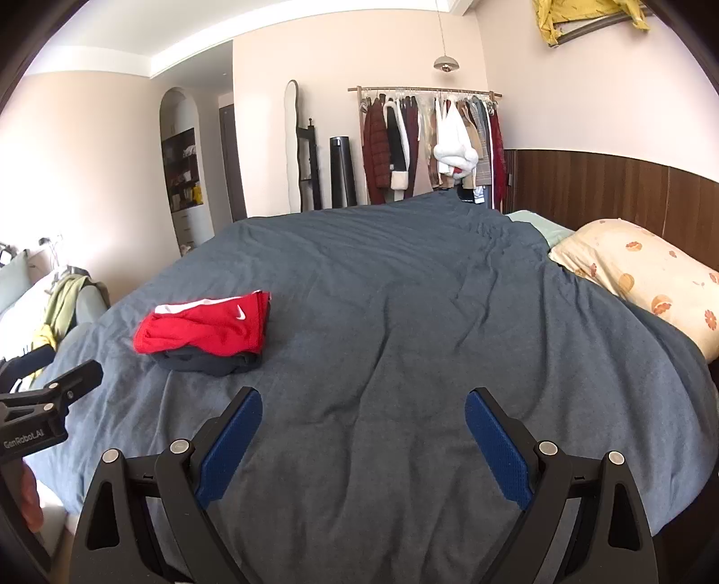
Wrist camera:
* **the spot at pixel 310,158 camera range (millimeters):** 1908
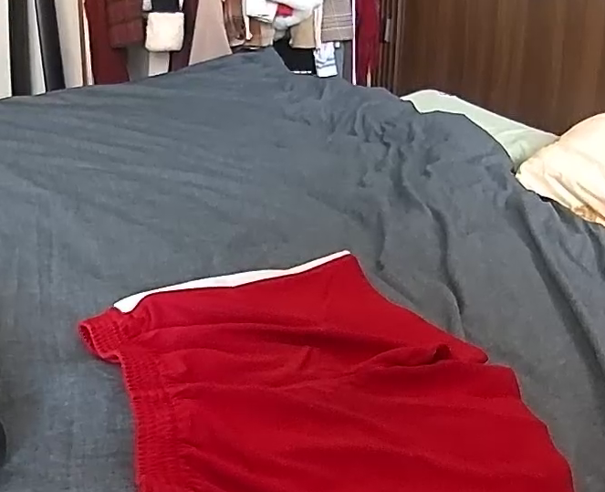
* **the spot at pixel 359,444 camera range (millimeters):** 335
